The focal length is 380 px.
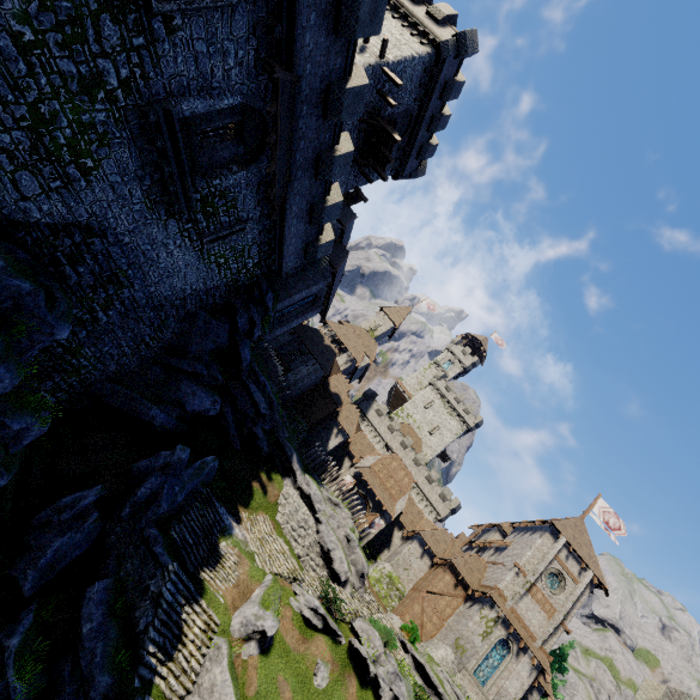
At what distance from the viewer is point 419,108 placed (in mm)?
28303

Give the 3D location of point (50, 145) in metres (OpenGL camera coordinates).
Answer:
(-8.55, 5.87, -11.22)

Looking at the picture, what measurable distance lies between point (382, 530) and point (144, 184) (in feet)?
125

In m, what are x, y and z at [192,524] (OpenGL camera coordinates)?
(-7.85, -8.70, -19.44)

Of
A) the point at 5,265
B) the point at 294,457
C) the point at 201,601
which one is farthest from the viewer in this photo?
the point at 294,457

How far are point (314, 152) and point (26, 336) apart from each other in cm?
1294

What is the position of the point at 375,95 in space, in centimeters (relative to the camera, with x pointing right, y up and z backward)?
(166, 1661, -2476)

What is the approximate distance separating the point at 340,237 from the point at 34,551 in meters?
25.4

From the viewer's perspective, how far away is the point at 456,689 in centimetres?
2686

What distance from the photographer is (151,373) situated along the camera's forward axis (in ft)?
73.1

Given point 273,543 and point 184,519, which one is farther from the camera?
point 273,543

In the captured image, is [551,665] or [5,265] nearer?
[5,265]

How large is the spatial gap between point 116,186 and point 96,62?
3857 mm

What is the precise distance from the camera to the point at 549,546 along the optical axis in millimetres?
34330

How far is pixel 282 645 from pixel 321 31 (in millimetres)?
26477

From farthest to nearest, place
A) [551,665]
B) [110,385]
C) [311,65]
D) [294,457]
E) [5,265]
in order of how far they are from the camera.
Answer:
[551,665]
[294,457]
[110,385]
[311,65]
[5,265]

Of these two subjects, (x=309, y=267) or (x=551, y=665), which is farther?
(x=551, y=665)

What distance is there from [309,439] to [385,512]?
10660 millimetres

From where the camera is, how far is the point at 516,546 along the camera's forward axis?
36.4 meters

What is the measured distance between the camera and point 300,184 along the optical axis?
18.2 metres

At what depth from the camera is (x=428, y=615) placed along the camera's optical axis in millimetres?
32724

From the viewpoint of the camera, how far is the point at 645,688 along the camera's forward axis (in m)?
19.1

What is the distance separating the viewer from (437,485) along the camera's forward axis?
5535cm
